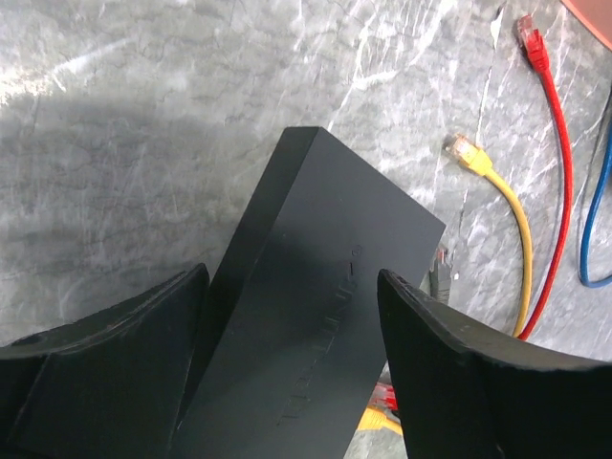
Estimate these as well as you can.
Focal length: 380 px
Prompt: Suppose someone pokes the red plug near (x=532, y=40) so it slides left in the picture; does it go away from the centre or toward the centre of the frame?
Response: Toward the centre.

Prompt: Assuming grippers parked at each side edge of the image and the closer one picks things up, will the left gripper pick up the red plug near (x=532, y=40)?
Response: No.

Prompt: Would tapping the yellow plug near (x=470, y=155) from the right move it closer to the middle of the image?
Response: Yes.

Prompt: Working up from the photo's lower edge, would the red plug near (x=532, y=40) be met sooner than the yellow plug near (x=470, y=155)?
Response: No.

